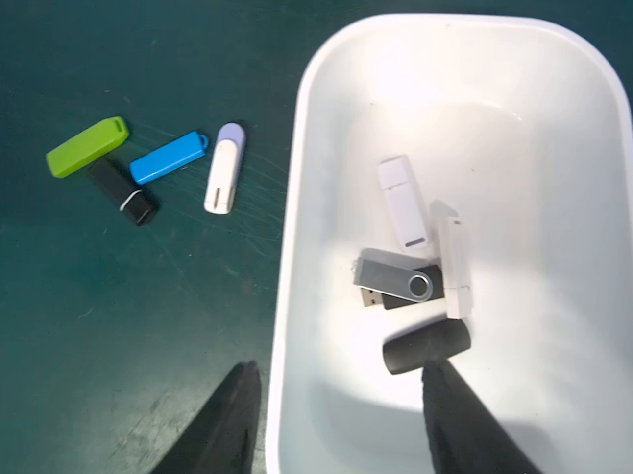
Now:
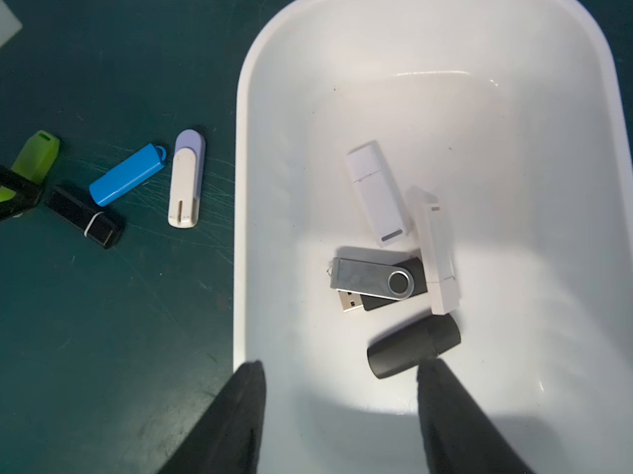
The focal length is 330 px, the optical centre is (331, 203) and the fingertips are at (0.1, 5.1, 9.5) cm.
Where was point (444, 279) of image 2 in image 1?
[460, 287]
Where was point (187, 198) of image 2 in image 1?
[225, 187]
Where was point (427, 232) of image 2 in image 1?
[448, 243]
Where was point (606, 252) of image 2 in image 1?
[612, 275]
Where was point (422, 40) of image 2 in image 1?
[459, 71]
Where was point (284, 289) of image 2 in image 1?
[313, 280]
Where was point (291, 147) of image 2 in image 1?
[330, 152]
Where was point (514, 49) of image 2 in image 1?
[541, 91]
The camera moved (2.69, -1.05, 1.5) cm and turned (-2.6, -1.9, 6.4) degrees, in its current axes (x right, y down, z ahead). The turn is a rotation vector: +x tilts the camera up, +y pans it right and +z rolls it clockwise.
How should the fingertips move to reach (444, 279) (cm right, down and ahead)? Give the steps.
Match in image 1: (460, 287)
Lens distortion: small
With the camera's turn undone = (460, 287) rotated by (2.6, 1.9, -6.4) degrees = (479, 257)
Disparity in x = 479 − 444 = 35 px
Pixels from centre = 479 − 331 = 148 px
Depth = (focal length × move right − pixels from centre × move ahead) / disparity = (330 × 2.69 − 148 × 1.5) / 35 = (887.7 − 222) / 35 = 665.7 / 35 = 19.0 cm
Right of the camera ≈ 6.5 cm
Down from the camera ≈ 4.1 cm
Offset = (right, down, depth) − fingertips = (6.5, 4.1, 19.0) − (0.1, 5.1, 9.5) = (6.4, -1.0, 9.5) cm
Between the fingers? no
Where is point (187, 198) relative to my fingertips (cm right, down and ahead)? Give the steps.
Match in image 1: (225, 187)
Lens distortion: small
With the camera's turn undone = (225, 187) rotated by (2.6, 1.9, -6.4) degrees = (235, 183)
Disparity in x = 235 − 187 = 48 px
Pixels from centre = 235 − 331 = -96 px
Depth = (focal length × move right − pixels from centre × move ahead) / disparity = (330 × 2.69 − (-96) × 1.5) / 48 = (887.7 − (-144)) / 48 = 1031.7 / 48 = 21.5 cm
Right of the camera = (x − centre x) × depth / focal length = (187 − 331) × 21.5 / 330 = -9.4 cm
Down from the camera = (y − centre y) × depth / focal length = (198 − 203) × 21.5 / 330 = -0.3 cm
Offset = (right, down, depth) − fingertips = (-9.4, -0.3, 21.5) − (0.1, 5.1, 9.5) = (-9.5, -5.4, 12.0) cm
Between the fingers? no
